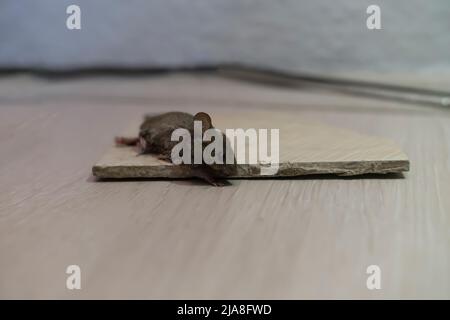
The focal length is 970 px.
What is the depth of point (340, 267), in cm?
43.3
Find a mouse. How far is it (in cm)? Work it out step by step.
Location: (164, 143)
Edges: (140, 125), (235, 171)
Size in pixels = √((235 − 140)² + (171 − 125)²) = 106 px
True size ≈ 6.1 cm
Depth = focal length × true size / size in pixels = 970 × 6.1 / 106 = 55.8 cm
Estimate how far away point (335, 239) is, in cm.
46.0
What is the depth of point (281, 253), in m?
0.447
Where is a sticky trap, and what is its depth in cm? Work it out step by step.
Location: (293, 151)
Edges: (92, 169), (398, 148)
Size in pixels = √((398 − 92)² + (169 − 148)²) = 307 px
True size ≈ 17.4 cm
Depth = focal length × true size / size in pixels = 970 × 17.4 / 307 = 55.0 cm
